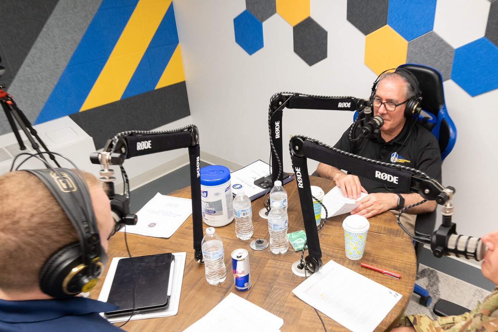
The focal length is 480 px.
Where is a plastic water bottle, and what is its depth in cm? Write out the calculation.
Pixel: (213, 257)
Edge pixels: (210, 227), (216, 284)
Size in pixels = sqrt((216 - 210)**2 + (284 - 227)**2) = 57 px
Actual size ~ 14.4 cm
Depth = focal length * actual size / size in pixels = 480 * 14.4 / 57 = 121.3 cm
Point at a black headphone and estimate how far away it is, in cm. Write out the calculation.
Pixel: (75, 254)
Edge pixels: (68, 169), (75, 294)
Size in pixels = sqrt((75 - 68)**2 + (294 - 169)**2) = 125 px
Actual size ~ 20.7 cm
Depth = focal length * actual size / size in pixels = 480 * 20.7 / 125 = 79.5 cm
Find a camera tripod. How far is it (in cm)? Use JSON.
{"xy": [13, 123], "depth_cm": 198.1}
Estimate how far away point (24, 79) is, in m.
2.193
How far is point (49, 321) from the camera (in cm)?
79.4
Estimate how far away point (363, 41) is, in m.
2.089
